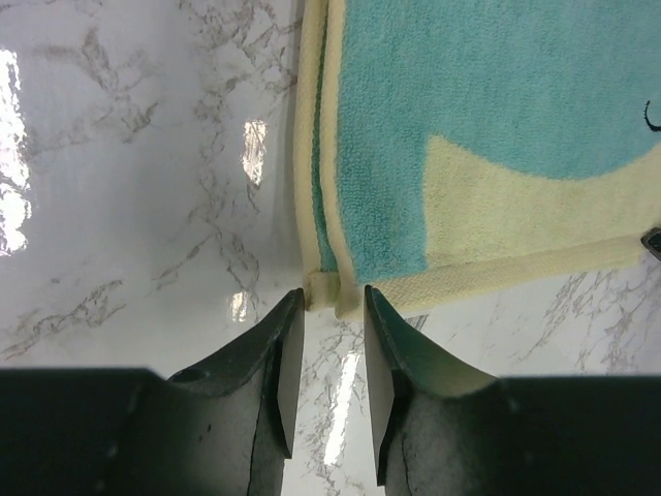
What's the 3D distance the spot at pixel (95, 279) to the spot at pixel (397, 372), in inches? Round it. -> About 4 inches.
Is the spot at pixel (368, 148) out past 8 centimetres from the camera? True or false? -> True.
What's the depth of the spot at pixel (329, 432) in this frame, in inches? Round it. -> About 8 inches.
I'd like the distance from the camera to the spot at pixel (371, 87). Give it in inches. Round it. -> About 6 inches.
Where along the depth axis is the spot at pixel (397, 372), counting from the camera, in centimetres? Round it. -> About 8 centimetres.
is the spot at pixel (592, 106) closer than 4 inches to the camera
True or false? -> False.
